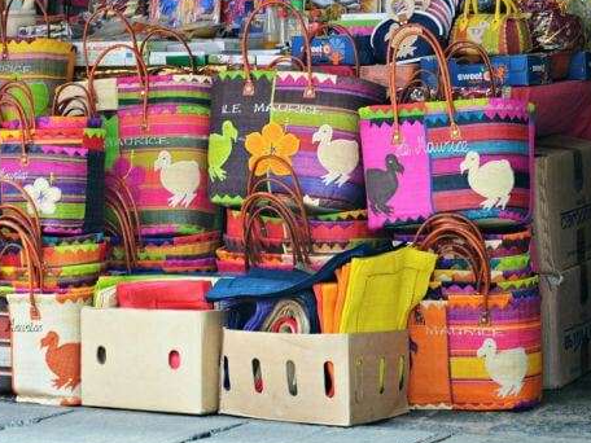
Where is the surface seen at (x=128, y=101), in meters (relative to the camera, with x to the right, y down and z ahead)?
(-0.64, -0.46, 6.36)

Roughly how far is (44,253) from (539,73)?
2046 millimetres

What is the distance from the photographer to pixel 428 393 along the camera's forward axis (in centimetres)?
564

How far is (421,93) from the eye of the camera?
19.3 feet

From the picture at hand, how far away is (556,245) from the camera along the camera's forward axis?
6101mm

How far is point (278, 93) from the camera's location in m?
5.91

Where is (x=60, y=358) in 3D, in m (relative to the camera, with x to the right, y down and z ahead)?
(-0.83, 0.48, 5.84)

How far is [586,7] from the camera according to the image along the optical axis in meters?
7.61

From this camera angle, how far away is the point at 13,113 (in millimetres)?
6380

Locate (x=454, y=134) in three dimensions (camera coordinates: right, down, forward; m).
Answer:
(0.53, -0.29, 5.55)

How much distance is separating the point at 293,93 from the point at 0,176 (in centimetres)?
109

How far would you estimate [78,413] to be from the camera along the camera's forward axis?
569cm

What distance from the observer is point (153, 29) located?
655 centimetres

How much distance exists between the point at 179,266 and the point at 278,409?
103 centimetres

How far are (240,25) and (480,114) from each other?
2163mm

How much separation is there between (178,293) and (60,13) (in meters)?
2.90

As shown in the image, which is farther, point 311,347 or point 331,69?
point 331,69

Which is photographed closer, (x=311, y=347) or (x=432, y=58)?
(x=311, y=347)

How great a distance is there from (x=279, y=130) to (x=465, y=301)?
36.2 inches

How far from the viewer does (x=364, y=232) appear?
5853mm
